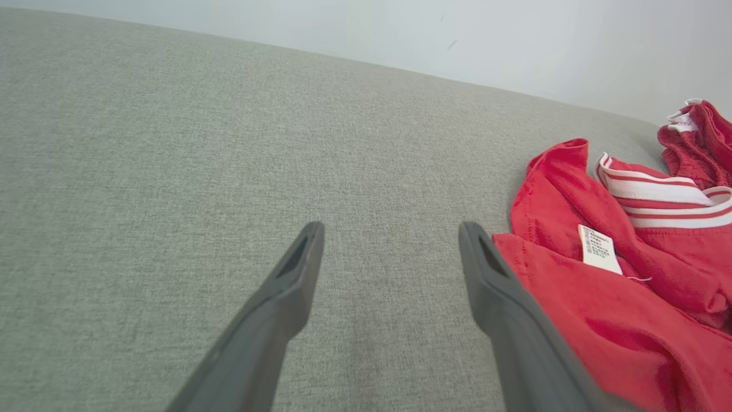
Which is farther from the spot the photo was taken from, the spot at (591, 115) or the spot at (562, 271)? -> the spot at (591, 115)
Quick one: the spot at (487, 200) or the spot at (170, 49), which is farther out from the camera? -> the spot at (170, 49)
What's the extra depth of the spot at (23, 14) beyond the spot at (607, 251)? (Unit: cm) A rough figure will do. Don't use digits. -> ten centimetres
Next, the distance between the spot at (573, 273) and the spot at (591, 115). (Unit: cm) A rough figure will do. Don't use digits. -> thirty-eight centimetres
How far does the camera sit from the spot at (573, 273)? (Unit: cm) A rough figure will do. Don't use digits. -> eighteen centimetres
